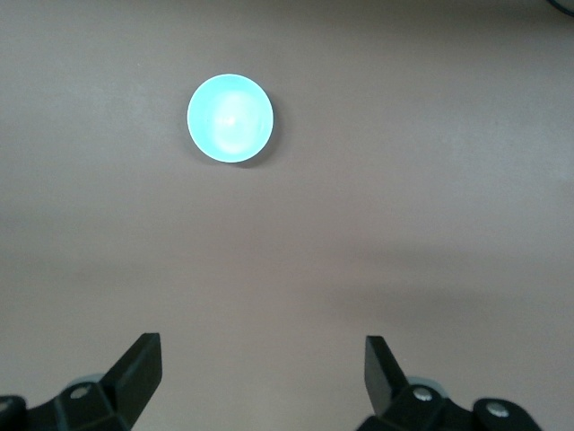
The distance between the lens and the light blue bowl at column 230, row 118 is 20.4 inches.
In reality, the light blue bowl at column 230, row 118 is 4.8 inches wide.
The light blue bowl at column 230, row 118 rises 1.2 inches from the tabletop.
